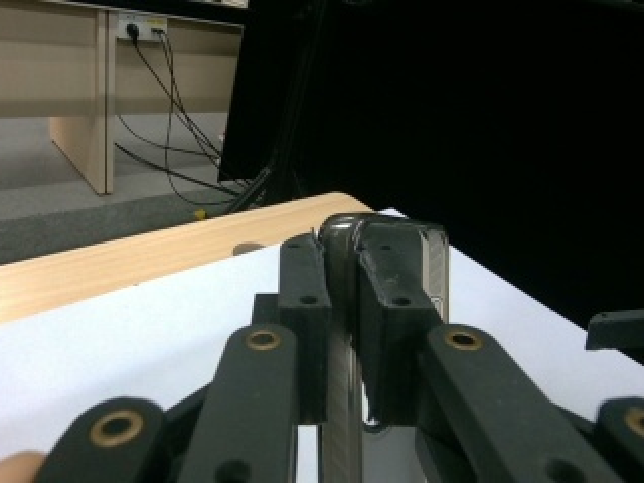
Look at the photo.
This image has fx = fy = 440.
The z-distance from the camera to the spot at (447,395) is 0.2 ft.
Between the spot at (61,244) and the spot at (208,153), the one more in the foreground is the spot at (61,244).
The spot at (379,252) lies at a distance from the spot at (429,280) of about 0.1 ft.
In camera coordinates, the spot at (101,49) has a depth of 4.6 ft.
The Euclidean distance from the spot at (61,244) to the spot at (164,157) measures 2.7 ft.
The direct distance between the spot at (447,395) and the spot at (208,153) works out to 7.0 ft.
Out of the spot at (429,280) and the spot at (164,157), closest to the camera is the spot at (429,280).
